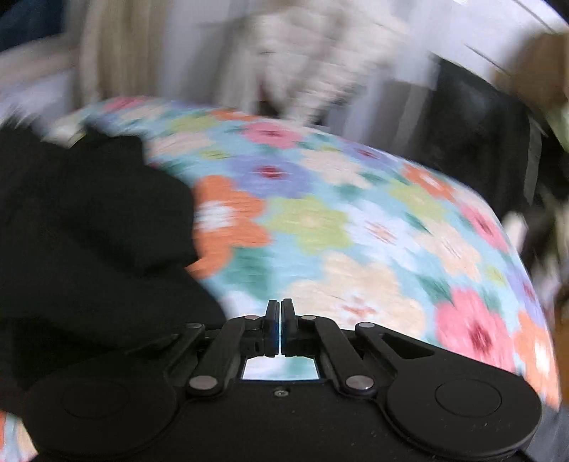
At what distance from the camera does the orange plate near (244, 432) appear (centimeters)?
no orange plate in this image

Find the floral quilt. Give the pixel, then the depth in centimeters.
(355, 231), 36.9 centimetres

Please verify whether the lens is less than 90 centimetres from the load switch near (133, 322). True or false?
no load switch in this image

